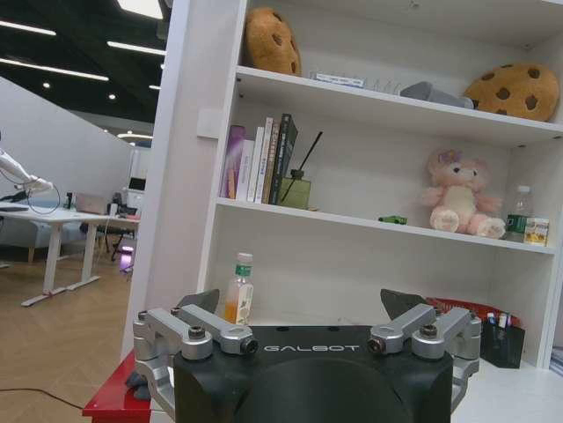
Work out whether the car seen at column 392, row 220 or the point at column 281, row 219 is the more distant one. The point at column 281, row 219 sits farther back.
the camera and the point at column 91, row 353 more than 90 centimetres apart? Yes
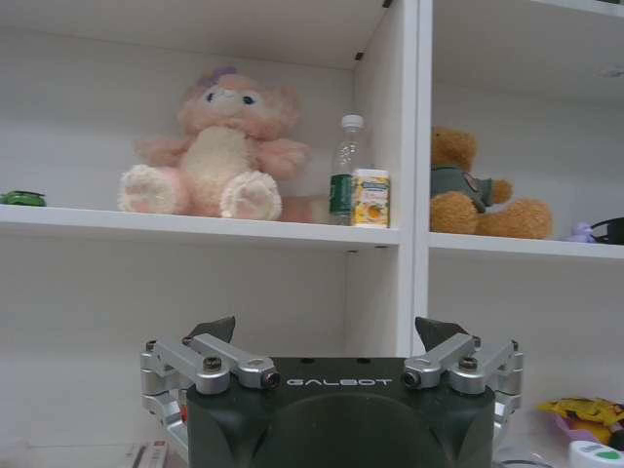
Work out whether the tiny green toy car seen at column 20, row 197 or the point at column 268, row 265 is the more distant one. The point at column 268, row 265 sits farther back.
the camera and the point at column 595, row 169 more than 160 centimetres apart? No
